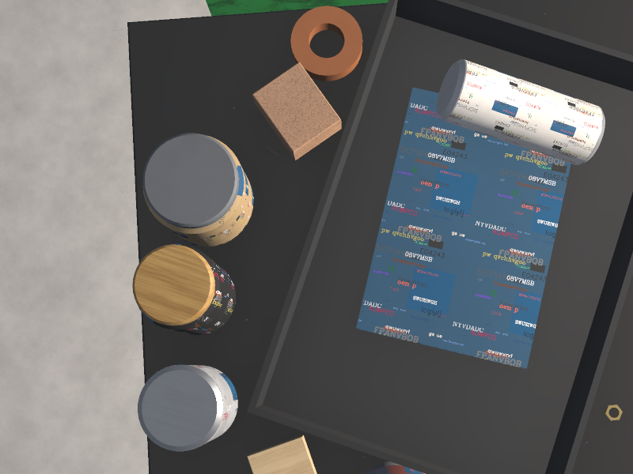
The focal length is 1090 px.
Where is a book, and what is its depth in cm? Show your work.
Location: (463, 240)
Opposite edges: (384, 208), (552, 247)
Apparent size = √((552 − 384)² + (247 − 208)²) = 172 px
True size ≈ 14.9 cm
Depth = focal length × true size / apparent size = 1090 × 14.9 / 172 = 94.4 cm
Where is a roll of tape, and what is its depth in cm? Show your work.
Location: (336, 24)
Opposite edges: (326, 6), (326, 80)
Apparent size = 80 − 6 = 74 px
True size ≈ 6.7 cm
Depth = focal length × true size / apparent size = 1090 × 6.7 / 74 = 98.7 cm
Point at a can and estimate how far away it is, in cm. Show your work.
Location: (187, 406)
Opposite edges: (187, 365), (187, 449)
Apparent size = 449 − 365 = 84 px
True size ≈ 6.4 cm
Depth = focal length × true size / apparent size = 1090 × 6.4 / 84 = 83.0 cm
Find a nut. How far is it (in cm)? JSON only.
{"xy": [616, 416], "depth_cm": 93.5}
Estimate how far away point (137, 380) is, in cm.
185.5
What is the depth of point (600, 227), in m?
0.957
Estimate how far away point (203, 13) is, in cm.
193.1
